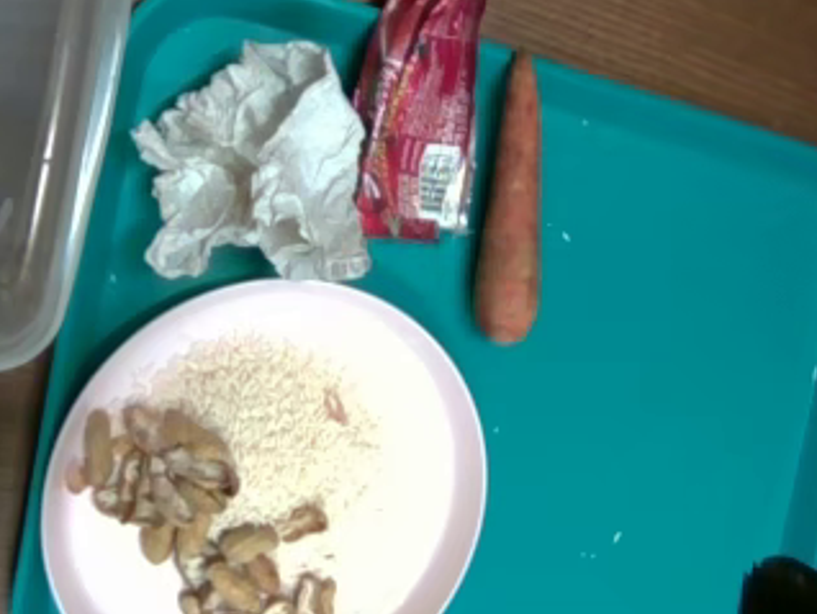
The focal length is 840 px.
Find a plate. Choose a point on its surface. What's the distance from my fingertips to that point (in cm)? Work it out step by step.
Where the fingertips would meet: at (336, 588), depth ≈ 9.5 cm
Plate: at (332, 319), depth ≈ 34.9 cm
Forward = object depth - fingertip depth = 34.9 - 9.5 = 25.4 cm
Right of the fingertips ≈ -0.4 cm
Down from the fingertips ≈ -2.3 cm
Distance = sqrt(forward^2 + right^2 + down^2) = sqrt(25.4^2 + (-0.4)^2 + (-2.3)^2) = 25.5 cm
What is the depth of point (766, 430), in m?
0.453
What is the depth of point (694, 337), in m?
0.430
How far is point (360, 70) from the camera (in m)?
0.351
